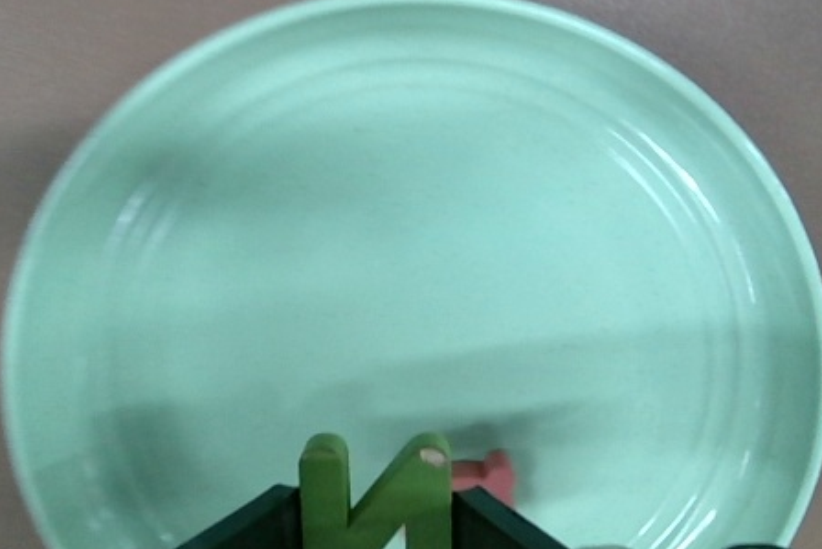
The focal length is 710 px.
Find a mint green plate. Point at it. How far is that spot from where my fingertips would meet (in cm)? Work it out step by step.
Where the fingertips would meet: pixel (381, 496), depth: about 16.4 cm
Mint green plate: pixel (386, 215), depth: about 17.8 cm
Forward = object depth - fingertip depth = 17.8 - 16.4 = 1.4 cm
Right of the fingertips: about 0.0 cm
Down from the fingertips: about -6.5 cm
Total distance = sqrt(forward^2 + right^2 + down^2) = sqrt(1.4^2 + 0.0^2 + (-6.5)^2) = 6.6 cm
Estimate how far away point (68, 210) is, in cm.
16.2
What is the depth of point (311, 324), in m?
0.18
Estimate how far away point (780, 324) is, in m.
0.17
